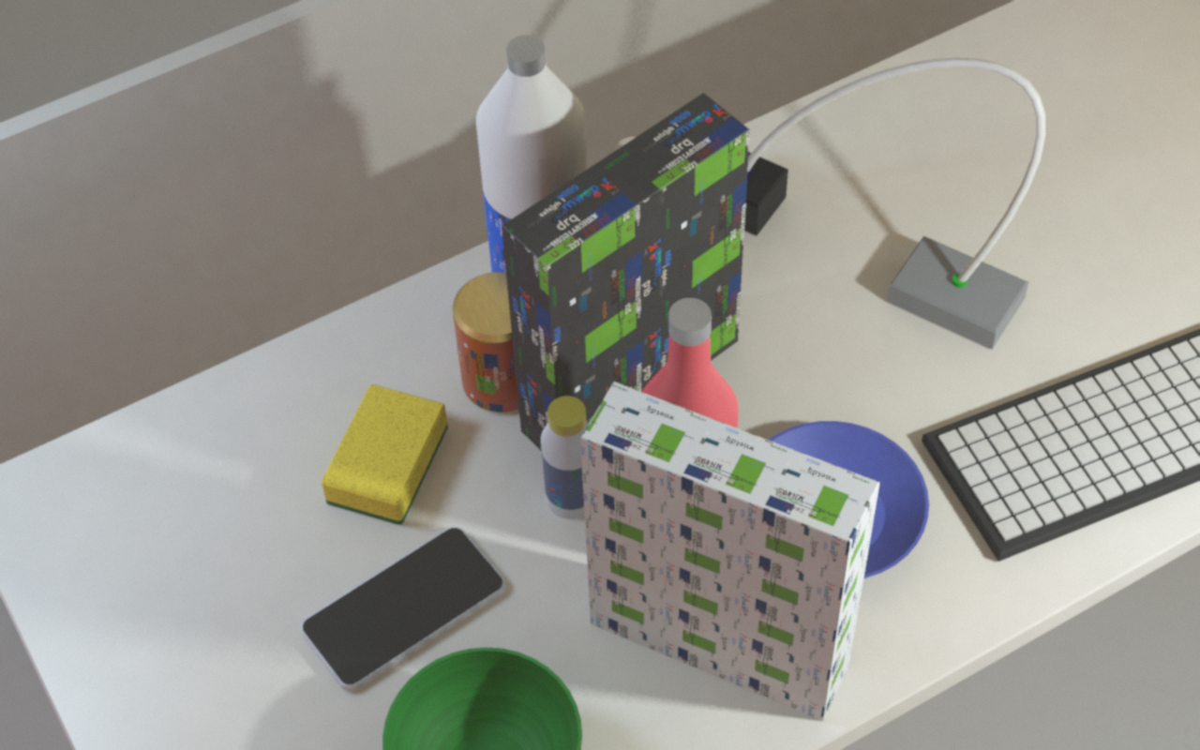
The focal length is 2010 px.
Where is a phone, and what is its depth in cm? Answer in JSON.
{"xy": [402, 607], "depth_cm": 161.2}
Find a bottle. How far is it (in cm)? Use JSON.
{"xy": [564, 457], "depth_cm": 159.5}
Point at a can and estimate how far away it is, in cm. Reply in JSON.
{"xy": [486, 343], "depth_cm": 164.8}
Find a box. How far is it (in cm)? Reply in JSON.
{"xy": [627, 261], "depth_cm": 155.0}
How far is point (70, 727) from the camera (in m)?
1.565
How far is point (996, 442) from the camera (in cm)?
168.3
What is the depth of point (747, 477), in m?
1.371
